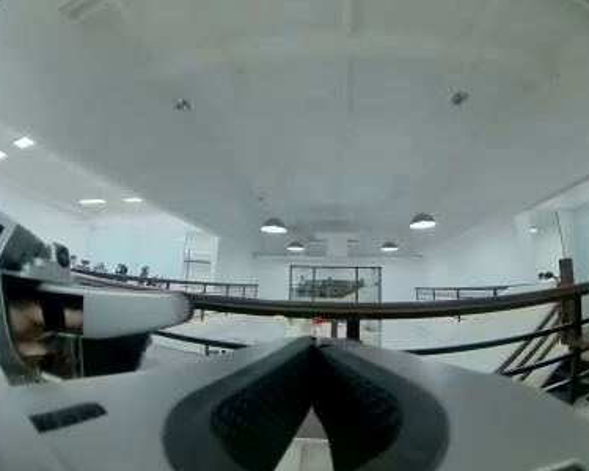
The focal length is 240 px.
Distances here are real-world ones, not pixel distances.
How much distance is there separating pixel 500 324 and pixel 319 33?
370.4 cm

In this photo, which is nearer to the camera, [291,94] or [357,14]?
[357,14]

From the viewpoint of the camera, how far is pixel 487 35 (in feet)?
5.040

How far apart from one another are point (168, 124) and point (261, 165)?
191.6 centimetres

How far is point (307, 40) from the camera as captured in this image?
2065mm

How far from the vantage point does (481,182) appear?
11.125 ft

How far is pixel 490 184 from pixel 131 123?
5524 millimetres

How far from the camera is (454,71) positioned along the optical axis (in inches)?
83.63

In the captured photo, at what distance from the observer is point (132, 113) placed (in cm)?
254.6

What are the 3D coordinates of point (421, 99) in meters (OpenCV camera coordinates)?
(1.741, -1.863, 2.687)

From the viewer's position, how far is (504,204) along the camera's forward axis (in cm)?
294.1

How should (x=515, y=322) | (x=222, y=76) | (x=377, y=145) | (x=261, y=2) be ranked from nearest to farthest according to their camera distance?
(x=261, y=2) → (x=515, y=322) → (x=222, y=76) → (x=377, y=145)

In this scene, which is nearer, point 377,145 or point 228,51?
point 228,51

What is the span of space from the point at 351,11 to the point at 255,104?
1.803 meters

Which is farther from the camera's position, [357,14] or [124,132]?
[124,132]

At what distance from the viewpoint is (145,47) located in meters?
2.042

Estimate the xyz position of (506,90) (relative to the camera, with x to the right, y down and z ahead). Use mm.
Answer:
(2827, -1916, 2122)

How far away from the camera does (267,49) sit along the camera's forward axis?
2212 mm

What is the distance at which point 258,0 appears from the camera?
163.5cm

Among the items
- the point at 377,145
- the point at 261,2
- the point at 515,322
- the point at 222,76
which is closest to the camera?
the point at 261,2

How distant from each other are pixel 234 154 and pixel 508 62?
4.479m

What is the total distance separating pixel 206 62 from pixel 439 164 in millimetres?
4262

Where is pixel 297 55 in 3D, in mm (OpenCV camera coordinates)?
(9, -2046, 2275)
